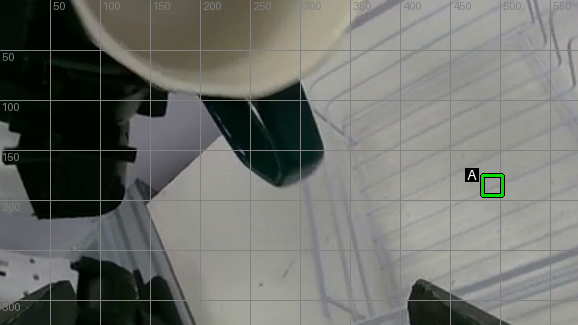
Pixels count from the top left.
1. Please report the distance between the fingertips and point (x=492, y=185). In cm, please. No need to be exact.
41 centimeters
